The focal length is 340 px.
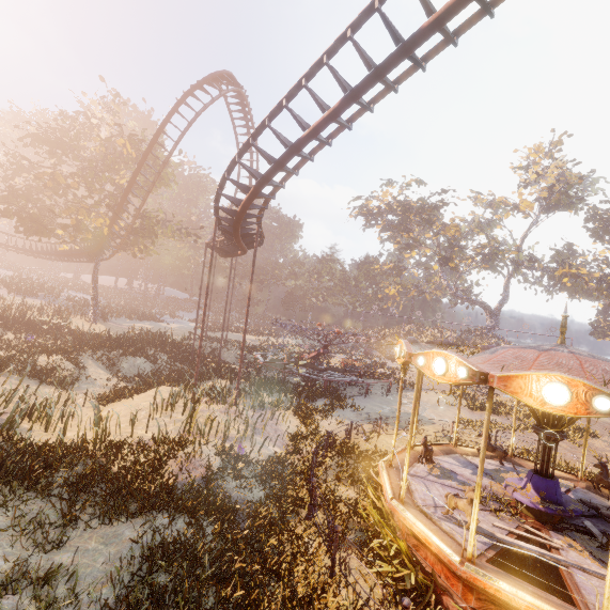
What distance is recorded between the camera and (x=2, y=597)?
15.7 feet

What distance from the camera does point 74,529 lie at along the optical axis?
22.8 ft

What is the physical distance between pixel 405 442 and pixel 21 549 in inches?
563

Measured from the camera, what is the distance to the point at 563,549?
7.53 m

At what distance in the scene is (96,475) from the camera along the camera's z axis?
903 centimetres

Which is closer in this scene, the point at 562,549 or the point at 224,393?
the point at 562,549

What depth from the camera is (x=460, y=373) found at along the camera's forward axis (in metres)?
6.83

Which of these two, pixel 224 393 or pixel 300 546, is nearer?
pixel 300 546

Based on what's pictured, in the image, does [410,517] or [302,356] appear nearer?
[410,517]

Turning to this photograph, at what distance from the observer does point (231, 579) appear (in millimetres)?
6667

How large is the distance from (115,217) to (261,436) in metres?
23.5

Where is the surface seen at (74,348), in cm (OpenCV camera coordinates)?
(-1362, 258, 1966)

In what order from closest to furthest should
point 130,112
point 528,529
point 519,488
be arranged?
point 528,529 → point 519,488 → point 130,112

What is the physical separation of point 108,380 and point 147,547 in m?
14.6

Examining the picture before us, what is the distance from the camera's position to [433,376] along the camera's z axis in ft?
24.7

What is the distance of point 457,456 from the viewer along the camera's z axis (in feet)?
39.1

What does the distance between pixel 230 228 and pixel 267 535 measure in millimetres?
13230

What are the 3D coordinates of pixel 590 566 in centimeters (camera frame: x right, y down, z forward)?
(571, 526, 706)

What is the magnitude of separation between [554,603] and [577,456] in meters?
15.0

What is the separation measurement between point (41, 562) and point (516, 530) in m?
9.71

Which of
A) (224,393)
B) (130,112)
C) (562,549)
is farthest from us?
(130,112)

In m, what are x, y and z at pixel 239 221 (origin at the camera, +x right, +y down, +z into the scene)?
(-2.94, -3.73, 15.21)

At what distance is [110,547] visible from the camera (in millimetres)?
6643
